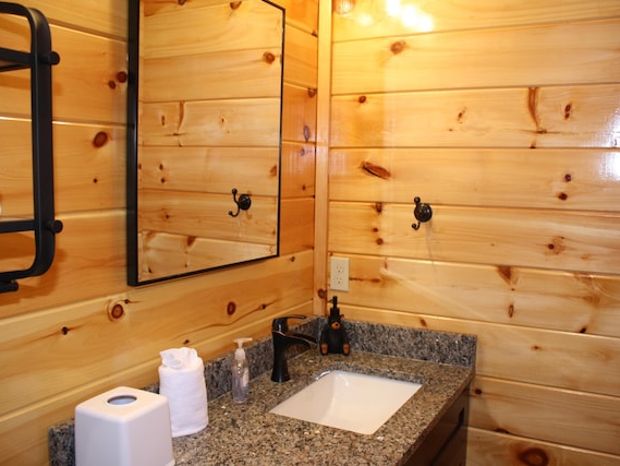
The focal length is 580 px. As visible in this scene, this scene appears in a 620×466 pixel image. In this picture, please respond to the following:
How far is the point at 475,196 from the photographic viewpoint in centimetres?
178

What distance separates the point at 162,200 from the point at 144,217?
0.08m

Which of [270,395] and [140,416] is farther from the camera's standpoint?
[270,395]

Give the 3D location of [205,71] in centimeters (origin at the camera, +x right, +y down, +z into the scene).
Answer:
(-27, -42, 150)

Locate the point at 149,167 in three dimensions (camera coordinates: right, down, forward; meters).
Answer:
(-0.36, -0.15, 1.31)

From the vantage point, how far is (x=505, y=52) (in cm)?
172

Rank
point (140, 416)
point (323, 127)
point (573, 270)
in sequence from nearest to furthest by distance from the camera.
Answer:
point (140, 416) → point (573, 270) → point (323, 127)

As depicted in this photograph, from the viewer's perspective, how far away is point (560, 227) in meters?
1.69

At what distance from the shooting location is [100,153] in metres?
1.21

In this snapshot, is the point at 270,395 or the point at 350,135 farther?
the point at 350,135

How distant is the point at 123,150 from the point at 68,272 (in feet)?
0.95

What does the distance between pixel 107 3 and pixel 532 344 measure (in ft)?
4.81

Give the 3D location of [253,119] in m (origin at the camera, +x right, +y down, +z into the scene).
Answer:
(-0.17, -0.33, 1.70)

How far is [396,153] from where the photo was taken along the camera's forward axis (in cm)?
188

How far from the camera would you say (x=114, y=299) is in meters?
1.26

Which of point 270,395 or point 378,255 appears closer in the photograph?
point 270,395

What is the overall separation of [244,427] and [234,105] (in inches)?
33.6

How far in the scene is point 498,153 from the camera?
175 cm

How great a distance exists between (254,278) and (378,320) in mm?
483

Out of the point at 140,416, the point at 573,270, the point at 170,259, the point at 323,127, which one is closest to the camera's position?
the point at 140,416

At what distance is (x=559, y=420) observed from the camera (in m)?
1.73

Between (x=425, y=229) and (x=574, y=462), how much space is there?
2.71 ft

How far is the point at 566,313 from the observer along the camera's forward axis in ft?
5.58
